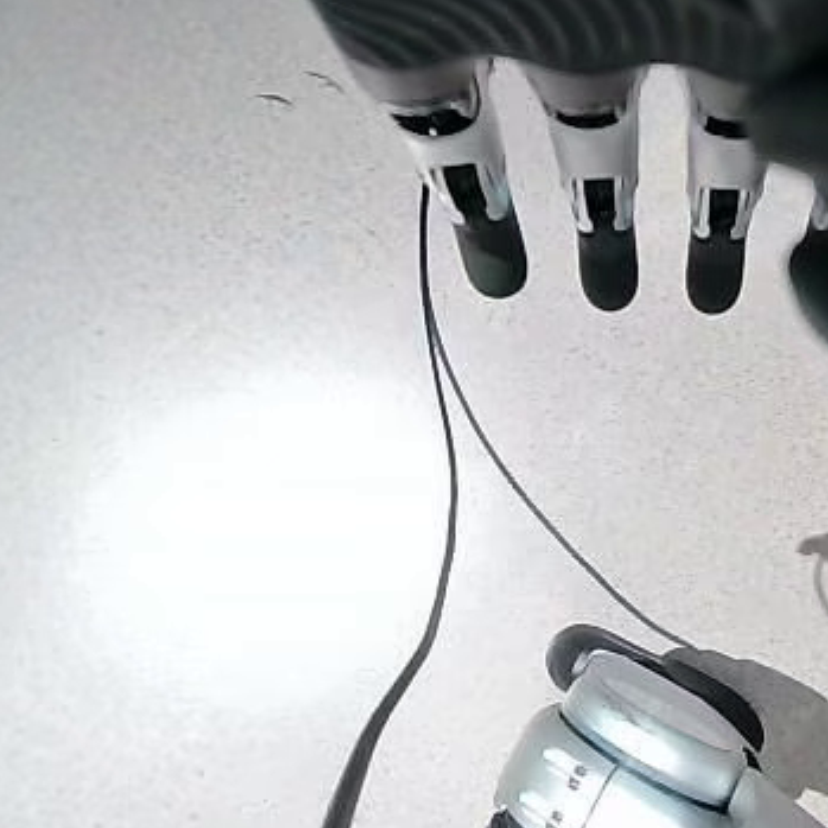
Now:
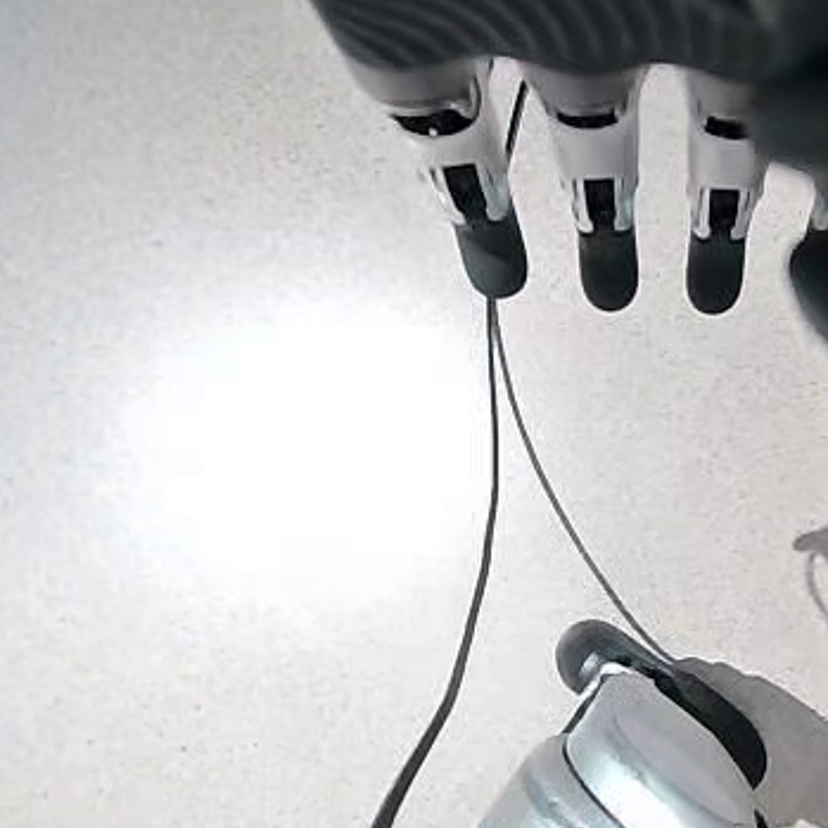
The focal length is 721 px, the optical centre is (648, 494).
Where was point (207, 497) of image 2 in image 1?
[183, 566]
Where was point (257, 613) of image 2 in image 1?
[248, 671]
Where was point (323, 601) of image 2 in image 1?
[312, 649]
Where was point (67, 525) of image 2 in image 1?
[46, 616]
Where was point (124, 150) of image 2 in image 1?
[55, 247]
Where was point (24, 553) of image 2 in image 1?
[7, 651]
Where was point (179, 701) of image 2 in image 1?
[182, 770]
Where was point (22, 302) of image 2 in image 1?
out of view
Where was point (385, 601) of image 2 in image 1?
[373, 639]
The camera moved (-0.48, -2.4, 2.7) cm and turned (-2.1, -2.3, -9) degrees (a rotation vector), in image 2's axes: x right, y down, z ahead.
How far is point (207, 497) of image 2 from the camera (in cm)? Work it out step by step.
Same point in image 1: (183, 566)
Lens distortion: small
With the camera's turn undone = (183, 566) rotated by (2.1, 2.3, 9) degrees = (220, 469)
Disparity in y = 469 - 497 = -28 px
Pixels from centre = 469 - 494 = -25 px
Depth = (focal length * move down - pixels from centre * move ahead) / disparity = (721 * (-2.4) - (-25) * 2.7) / (-28) = (-1730.4 - (-67.5)) / (-28) = -1662.9 / (-28) = 59.4 cm
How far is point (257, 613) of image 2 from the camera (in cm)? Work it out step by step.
Same point in image 1: (248, 671)
Lens distortion: small
With the camera's turn undone = (248, 671) rotated by (2.1, 2.3, 9) degrees = (268, 579)
Disparity in y = 579 - 613 = -34 px
Pixels from centre = 579 - 494 = 85 px
Depth = (focal length * move down - pixels from centre * move ahead) / disparity = (721 * (-2.4) - 85 * 2.7) / (-34) = (-1730.4 - 229.5) / (-34) = -1959.9 / (-34) = 57.6 cm
